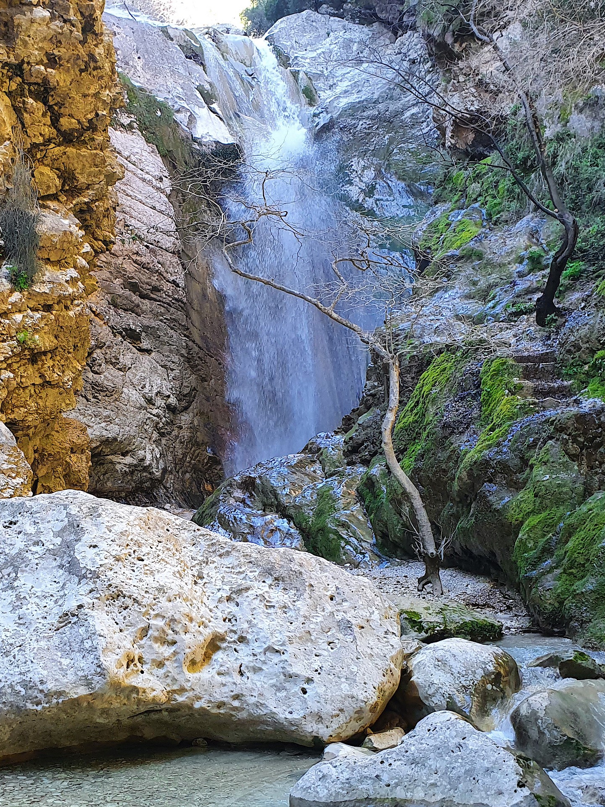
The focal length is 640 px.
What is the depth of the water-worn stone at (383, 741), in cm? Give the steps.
Edge pixels: (362, 745), (404, 735)
Real span ≈ 27.7 cm
Span in the image = √((404 − 362)² + (745 − 735)²) = 43 px
Distance from the camera = focal length × real span / span in the image = 640 × 27.7 / 43 = 412.3 cm
